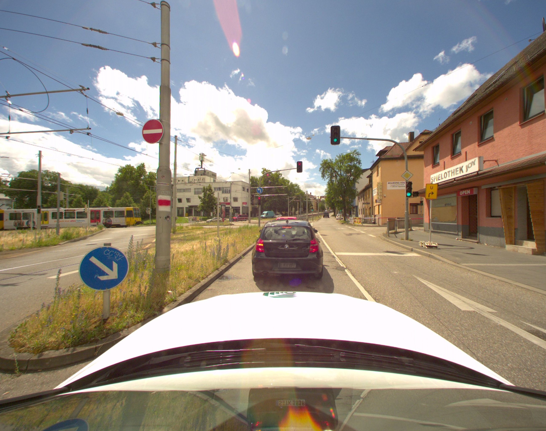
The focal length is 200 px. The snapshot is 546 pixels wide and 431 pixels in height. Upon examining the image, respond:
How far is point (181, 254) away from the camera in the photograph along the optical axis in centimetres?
714

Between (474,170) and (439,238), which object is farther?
(439,238)

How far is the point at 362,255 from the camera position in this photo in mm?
7739

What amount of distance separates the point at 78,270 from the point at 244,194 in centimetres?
6564

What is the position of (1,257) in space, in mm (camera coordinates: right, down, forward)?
(-10782, 1676, 8002)

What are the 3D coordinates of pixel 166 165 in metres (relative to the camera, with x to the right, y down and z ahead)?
(-2.70, -1.19, 5.02)

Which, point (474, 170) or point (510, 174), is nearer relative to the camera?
point (510, 174)

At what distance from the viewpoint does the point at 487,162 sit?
30.8 feet

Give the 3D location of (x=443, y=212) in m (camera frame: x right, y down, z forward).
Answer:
(10.53, -0.13, 12.92)

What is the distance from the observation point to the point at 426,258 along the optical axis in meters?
7.00

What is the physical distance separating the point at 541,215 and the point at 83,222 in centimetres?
4841

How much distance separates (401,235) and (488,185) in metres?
5.15

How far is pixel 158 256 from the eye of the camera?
499 centimetres

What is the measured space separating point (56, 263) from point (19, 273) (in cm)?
119

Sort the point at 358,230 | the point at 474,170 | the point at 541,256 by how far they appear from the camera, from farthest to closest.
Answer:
the point at 358,230, the point at 474,170, the point at 541,256

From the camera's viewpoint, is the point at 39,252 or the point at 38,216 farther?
the point at 38,216

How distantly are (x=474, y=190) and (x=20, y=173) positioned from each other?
101990mm

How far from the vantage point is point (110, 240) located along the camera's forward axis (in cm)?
1339

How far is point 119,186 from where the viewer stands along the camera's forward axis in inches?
2685

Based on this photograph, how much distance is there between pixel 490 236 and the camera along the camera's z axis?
361 inches

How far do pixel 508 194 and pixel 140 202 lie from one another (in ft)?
259

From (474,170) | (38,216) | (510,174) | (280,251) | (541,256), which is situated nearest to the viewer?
(280,251)

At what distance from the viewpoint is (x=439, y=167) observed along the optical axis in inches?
522
